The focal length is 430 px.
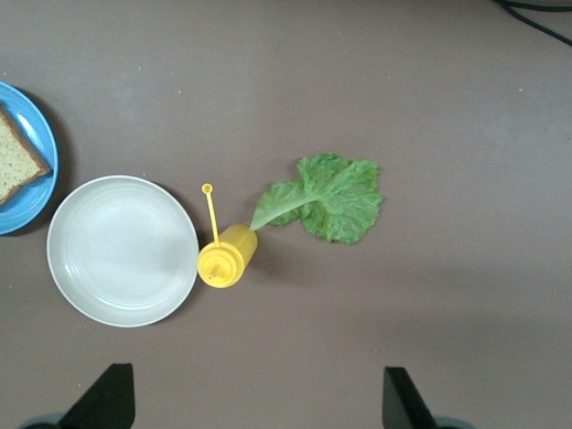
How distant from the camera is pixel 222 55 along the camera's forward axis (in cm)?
54.1

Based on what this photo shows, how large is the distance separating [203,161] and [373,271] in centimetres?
26.7

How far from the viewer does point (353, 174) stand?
1.759ft

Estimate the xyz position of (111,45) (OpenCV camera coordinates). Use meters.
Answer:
(-0.221, -0.214, 0.544)

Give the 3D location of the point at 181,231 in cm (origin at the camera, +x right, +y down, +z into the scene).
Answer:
(-13.6, 2.2, 55.7)

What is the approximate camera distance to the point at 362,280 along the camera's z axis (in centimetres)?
57.0

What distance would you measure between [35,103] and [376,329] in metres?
0.540

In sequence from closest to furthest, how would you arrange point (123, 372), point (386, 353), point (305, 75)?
point (123, 372), point (305, 75), point (386, 353)

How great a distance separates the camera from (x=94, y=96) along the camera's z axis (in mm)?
552

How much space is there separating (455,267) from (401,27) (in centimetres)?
31.7

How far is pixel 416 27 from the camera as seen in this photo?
53.0 centimetres

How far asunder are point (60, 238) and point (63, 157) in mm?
107

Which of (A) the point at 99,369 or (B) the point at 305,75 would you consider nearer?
(B) the point at 305,75

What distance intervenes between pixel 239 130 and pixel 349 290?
0.256 meters

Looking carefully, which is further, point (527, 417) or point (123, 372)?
point (527, 417)

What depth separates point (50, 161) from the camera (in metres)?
0.548

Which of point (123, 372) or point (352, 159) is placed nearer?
point (123, 372)

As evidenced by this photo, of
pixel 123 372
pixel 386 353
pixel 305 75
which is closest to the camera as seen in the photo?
pixel 123 372

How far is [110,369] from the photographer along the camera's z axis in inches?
5.61

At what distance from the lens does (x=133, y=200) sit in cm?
55.6

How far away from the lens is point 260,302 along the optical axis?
577mm

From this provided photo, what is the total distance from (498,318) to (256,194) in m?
0.367

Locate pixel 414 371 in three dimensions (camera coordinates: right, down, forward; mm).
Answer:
(178, 216, 581)
